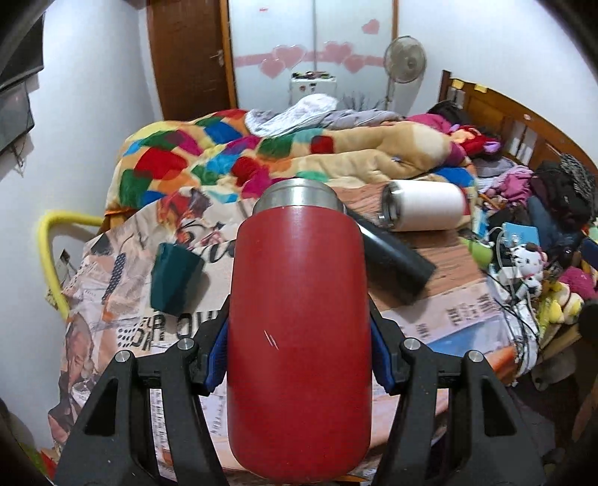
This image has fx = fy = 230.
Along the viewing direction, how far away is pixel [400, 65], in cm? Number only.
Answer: 123.3
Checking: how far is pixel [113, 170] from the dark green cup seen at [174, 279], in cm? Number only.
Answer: 180.1
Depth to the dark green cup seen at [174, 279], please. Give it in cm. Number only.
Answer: 25.9
